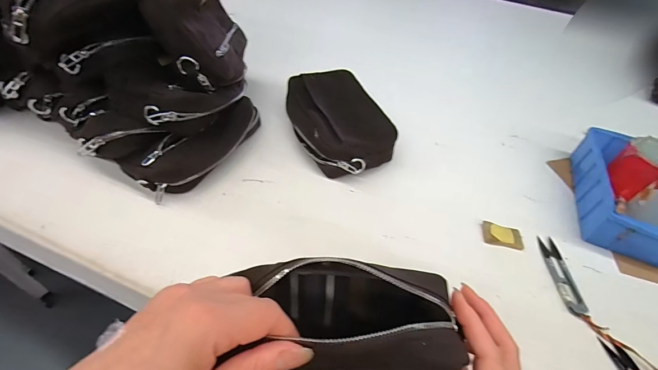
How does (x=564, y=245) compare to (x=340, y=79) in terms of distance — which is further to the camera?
(x=340, y=79)

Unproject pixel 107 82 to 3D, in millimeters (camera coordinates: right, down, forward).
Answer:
(-271, -126, 399)

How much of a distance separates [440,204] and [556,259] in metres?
0.151

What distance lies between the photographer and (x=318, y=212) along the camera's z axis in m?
0.420

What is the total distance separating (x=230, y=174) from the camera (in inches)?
17.86

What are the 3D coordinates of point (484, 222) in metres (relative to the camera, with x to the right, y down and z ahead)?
(0.204, 0.050, 0.428)

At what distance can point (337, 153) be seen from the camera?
0.436 metres

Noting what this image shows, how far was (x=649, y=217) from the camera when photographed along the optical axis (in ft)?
1.400

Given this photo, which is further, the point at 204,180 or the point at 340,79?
the point at 340,79

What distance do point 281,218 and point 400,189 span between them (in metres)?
0.177

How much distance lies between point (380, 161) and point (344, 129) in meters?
0.070

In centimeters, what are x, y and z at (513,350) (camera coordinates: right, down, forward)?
(13.3, 12.0, 23.6)

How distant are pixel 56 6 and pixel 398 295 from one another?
41.3 cm

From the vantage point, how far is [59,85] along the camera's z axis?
424mm

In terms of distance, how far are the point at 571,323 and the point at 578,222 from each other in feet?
0.524

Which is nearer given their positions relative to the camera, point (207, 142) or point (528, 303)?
point (528, 303)

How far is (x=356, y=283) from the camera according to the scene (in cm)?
24.4

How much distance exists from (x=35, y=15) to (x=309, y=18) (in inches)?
35.47

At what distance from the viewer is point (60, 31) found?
1.097 ft

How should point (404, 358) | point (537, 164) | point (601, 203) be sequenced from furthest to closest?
point (537, 164), point (601, 203), point (404, 358)

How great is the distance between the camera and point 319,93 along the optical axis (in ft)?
1.671

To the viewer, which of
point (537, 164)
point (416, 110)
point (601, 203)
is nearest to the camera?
point (601, 203)

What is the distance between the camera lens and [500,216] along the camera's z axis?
1.468 feet
